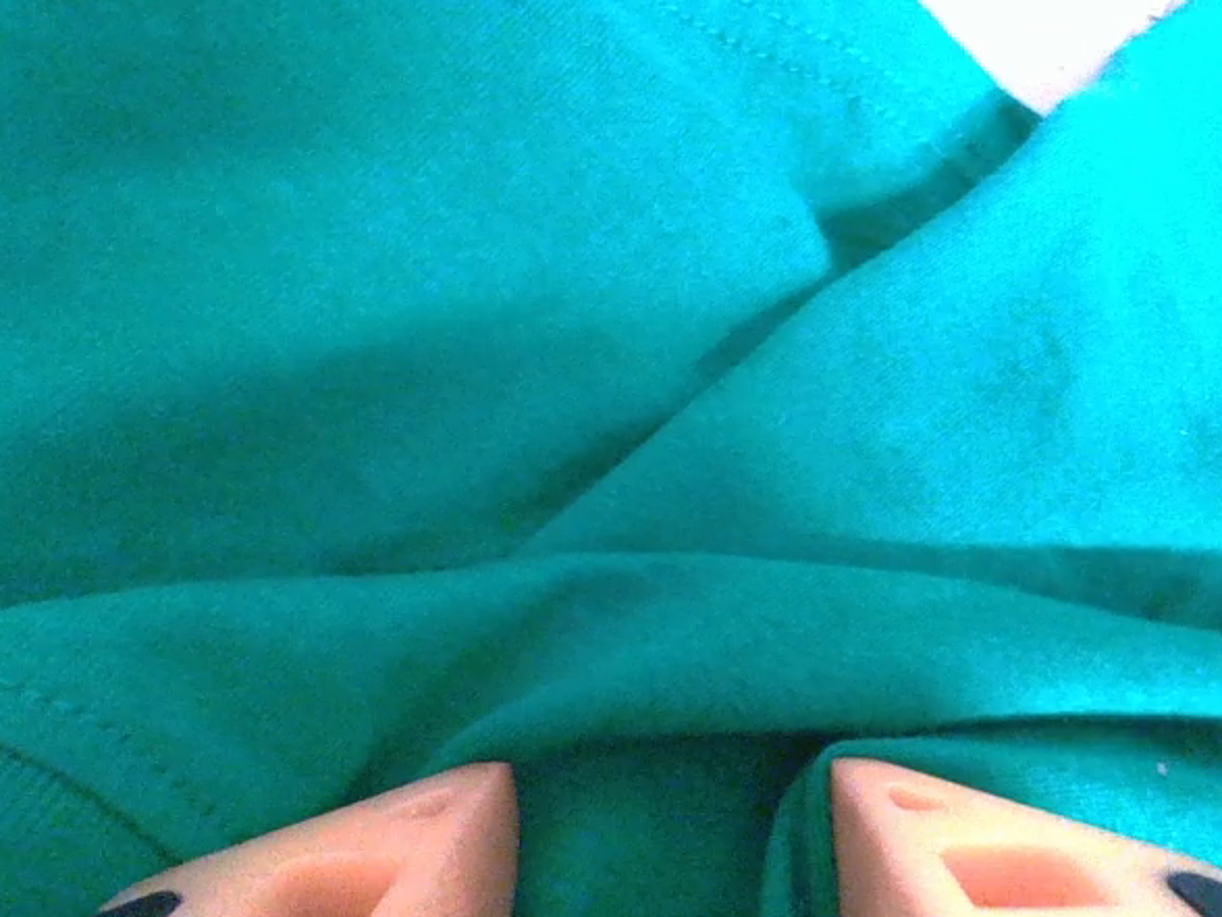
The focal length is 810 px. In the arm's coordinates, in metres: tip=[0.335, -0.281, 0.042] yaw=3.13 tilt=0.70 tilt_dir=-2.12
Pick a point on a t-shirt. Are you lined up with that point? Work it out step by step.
T-shirt: pixel (607, 312)
Going straight down, the gripper lands at: (671, 796)
Gap right in the image ≈ -0.006 m
Gap up in the image ≈ 0.060 m
Image right, in the arm's axes = (cos(yaw), sin(yaw)) = (cos(3.13), sin(3.13)) = (-1.000, 0.012)
Image up, in the arm's axes = (-sin(yaw), cos(yaw)) = (-0.012, -1.000)
Move = gap right × image right + gap up × image up = -0.006 × (-1.000, 0.012) + 0.060 × (-0.012, -1.000) = (0.005, -0.060) m
New position = tip + move = (0.335, -0.281) + (0.005, -0.060) = (0.340, -0.341) m
Distance to move = √(0.005² + (-0.060)²) = 0.060 m
Lined up (within 0.02 m)? 0.060 ≥ 0.02, so no
